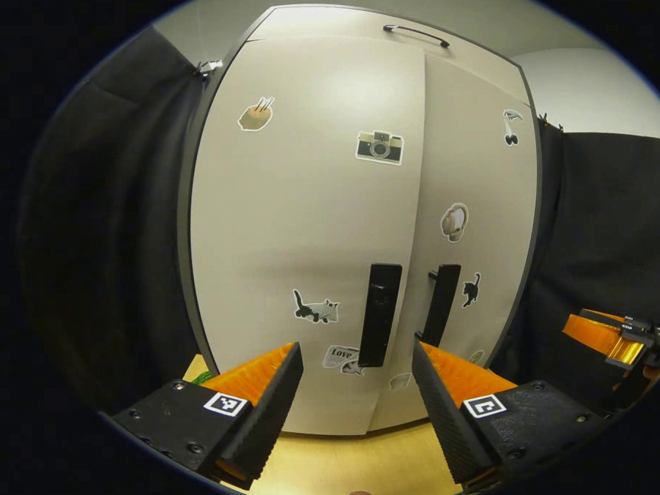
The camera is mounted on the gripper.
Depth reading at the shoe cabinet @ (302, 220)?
18.6 centimetres
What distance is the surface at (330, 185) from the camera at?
18.1 centimetres
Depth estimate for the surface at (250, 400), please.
7.3 centimetres
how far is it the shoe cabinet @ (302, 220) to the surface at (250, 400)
14.9 centimetres
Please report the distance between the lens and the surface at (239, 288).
19.8 centimetres
